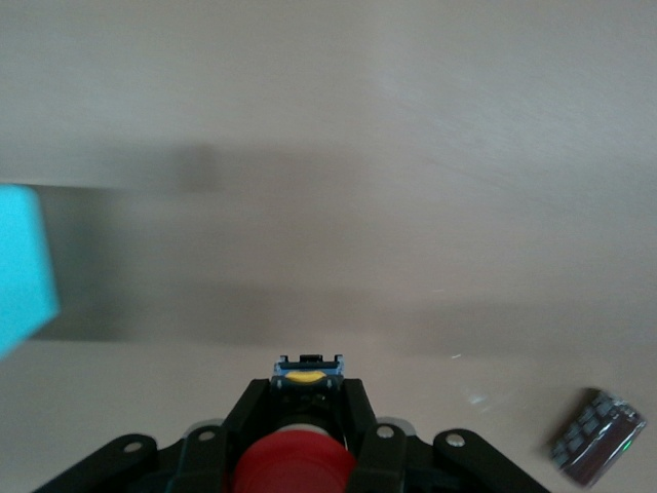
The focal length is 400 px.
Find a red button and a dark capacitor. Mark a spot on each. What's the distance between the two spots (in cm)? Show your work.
Red button: at (288, 467), depth ≈ 10.7 cm
Dark capacitor: at (595, 447), depth ≈ 26.7 cm
Difference across the image ≈ 20.5 cm
Depth difference = 26.7 - 10.7 = 16.0 cm
Distance = √(difference across the image² + depth difference²) = √(20.5² + 16.0²) = 26.0 cm
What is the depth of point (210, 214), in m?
0.260
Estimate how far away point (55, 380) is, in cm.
30.0
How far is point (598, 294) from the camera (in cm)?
26.1
